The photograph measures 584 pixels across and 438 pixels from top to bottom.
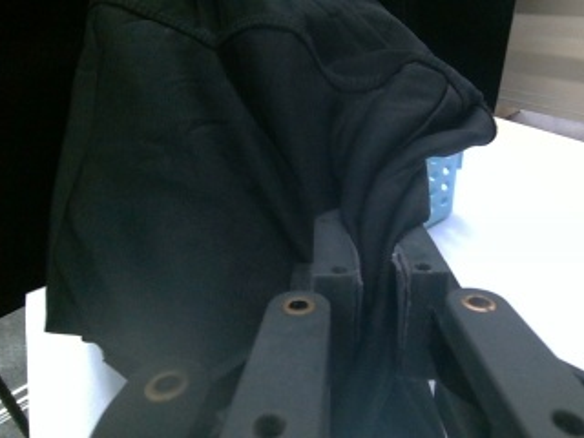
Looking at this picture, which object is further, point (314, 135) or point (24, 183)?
point (24, 183)

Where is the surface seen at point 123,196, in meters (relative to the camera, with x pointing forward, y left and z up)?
(0.155, 0.063, 0.009)

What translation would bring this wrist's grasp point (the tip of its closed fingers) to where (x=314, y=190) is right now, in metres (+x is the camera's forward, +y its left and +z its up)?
(0.014, 0.012, 0.015)

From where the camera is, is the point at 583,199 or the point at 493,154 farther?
the point at 493,154

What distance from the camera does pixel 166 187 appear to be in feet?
0.481

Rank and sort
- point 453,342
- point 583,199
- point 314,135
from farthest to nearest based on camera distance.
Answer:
1. point 583,199
2. point 314,135
3. point 453,342

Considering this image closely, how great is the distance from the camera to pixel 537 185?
0.368 m

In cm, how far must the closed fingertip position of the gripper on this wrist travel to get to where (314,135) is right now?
3.8

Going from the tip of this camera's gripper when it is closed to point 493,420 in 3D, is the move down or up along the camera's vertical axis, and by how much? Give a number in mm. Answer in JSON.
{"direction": "down", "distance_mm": 19}

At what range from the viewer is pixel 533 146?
426 mm

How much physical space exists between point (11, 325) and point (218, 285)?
167.2cm

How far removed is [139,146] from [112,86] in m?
0.029

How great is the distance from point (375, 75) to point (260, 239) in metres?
0.066

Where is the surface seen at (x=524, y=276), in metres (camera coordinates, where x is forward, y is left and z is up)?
(0.280, -0.173, -0.043)

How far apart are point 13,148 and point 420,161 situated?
1.176 m

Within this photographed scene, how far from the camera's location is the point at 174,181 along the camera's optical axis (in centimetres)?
14.5

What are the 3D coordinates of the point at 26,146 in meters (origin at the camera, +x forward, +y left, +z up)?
(1.032, 0.649, 0.178)

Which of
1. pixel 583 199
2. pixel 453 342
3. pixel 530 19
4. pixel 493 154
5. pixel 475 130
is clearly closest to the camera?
pixel 453 342

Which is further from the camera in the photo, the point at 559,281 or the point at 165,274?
the point at 559,281

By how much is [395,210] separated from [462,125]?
3.3cm

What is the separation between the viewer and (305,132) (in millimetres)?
126

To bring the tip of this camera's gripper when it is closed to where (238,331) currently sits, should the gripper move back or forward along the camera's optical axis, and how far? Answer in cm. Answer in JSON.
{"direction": "forward", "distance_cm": 2.6}

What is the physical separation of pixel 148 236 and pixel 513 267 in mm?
265

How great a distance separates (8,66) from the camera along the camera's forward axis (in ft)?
3.034

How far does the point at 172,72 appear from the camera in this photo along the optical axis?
15.0 cm

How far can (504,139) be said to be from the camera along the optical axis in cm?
44.9

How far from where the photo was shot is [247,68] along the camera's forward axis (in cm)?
13.4
